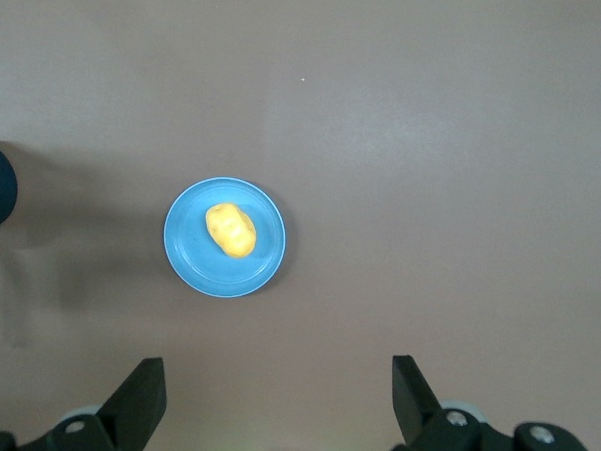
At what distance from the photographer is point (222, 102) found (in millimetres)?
616

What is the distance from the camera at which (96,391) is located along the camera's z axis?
2.291ft

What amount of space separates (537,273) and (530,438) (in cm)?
65.4

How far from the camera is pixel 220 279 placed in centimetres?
65.2

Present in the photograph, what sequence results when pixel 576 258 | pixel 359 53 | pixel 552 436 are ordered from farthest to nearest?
pixel 576 258 → pixel 359 53 → pixel 552 436

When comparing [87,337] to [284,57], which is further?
[87,337]

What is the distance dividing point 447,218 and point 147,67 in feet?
1.779

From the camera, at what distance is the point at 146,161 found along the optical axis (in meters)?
0.633

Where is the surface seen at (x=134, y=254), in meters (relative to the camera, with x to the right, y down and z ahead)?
(-0.281, 0.049, 0.657)

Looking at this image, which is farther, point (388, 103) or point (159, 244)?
point (159, 244)

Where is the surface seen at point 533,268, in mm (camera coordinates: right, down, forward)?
(395, 73, 647)

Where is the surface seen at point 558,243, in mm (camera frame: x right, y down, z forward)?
(433, 30, 640)

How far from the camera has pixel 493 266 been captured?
0.648 meters

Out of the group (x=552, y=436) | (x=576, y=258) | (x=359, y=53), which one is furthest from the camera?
(x=576, y=258)

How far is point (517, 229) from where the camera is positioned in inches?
25.11

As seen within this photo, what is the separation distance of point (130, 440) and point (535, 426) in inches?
4.58

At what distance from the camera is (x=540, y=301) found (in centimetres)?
65.6

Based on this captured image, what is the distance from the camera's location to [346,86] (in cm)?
60.9

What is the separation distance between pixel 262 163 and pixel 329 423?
479 millimetres

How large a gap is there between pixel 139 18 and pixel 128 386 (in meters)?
0.635

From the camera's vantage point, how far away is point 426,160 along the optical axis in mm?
624

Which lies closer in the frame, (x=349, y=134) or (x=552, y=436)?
(x=552, y=436)

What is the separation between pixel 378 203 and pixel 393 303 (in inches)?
6.87
